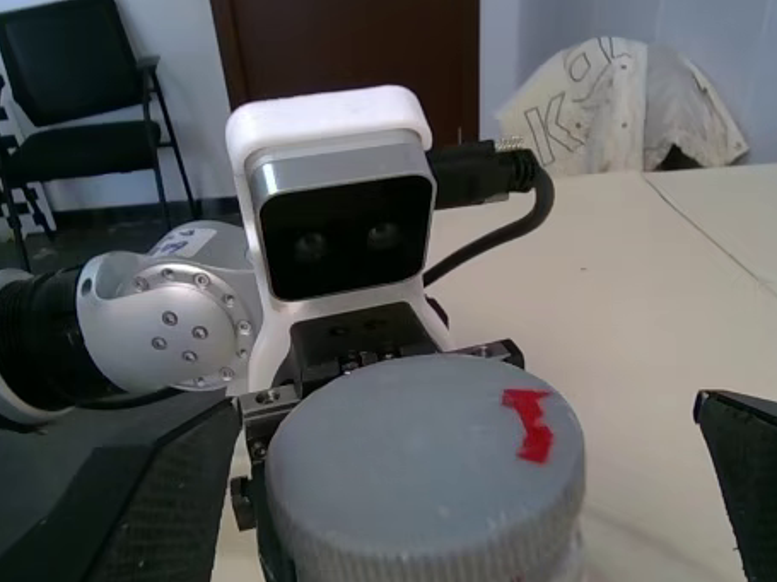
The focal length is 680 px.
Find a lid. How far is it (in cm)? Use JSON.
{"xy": [427, 477], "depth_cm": 8.9}
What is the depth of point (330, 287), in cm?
17.5
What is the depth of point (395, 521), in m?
0.083
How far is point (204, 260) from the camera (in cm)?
24.8
